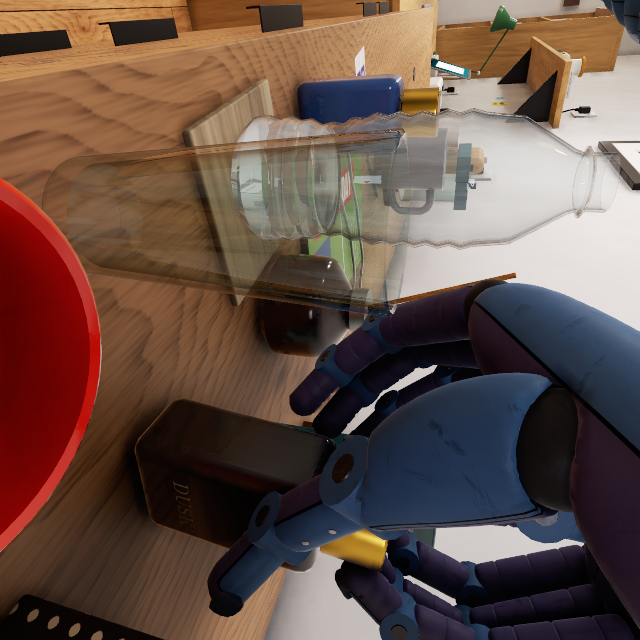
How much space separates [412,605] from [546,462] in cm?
12.6

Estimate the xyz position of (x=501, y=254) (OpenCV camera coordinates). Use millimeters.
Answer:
(363, -131, 892)

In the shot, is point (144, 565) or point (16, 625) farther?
point (144, 565)

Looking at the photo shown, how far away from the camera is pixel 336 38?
407 millimetres

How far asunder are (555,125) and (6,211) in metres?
1.978

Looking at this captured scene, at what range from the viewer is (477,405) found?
86 millimetres

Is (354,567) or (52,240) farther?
(354,567)

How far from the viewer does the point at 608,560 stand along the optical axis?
6.4 centimetres

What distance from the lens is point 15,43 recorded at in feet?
1.972

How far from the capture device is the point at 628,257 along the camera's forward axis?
2.758 feet

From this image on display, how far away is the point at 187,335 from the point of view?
21.7 cm

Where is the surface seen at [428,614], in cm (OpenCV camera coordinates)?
(4.0, 11.0, 16.6)

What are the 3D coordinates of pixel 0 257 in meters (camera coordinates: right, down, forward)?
(-0.062, -0.012, 0.087)

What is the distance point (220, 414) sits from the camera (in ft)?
0.615

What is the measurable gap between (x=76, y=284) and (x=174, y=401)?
123mm

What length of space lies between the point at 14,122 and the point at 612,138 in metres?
1.832

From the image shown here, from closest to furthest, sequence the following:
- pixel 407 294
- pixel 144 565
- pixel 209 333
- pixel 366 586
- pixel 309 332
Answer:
1. pixel 366 586
2. pixel 144 565
3. pixel 209 333
4. pixel 309 332
5. pixel 407 294

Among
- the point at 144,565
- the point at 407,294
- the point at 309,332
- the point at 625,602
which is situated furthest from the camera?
the point at 407,294

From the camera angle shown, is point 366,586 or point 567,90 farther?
point 567,90

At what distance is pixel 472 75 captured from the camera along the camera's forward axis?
286.9 centimetres

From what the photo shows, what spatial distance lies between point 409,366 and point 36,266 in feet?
0.491

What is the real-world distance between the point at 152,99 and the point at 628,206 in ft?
3.843

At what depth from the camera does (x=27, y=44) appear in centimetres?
61.7
